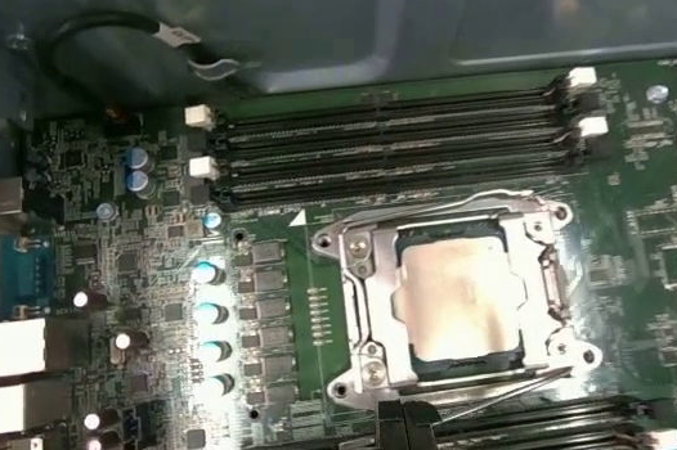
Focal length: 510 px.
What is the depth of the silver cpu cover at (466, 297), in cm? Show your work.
Real span ≈ 8.2 cm
Edges: (346, 317), (561, 282)
Span in the image = √((561 − 346)² + (317 − 282)²) = 218 px
Distance from the camera = focal length × real span / span in the image = 510 × 8.2 / 218 = 19.2 cm
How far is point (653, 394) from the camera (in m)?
0.192
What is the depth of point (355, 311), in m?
0.189
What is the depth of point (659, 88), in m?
0.214
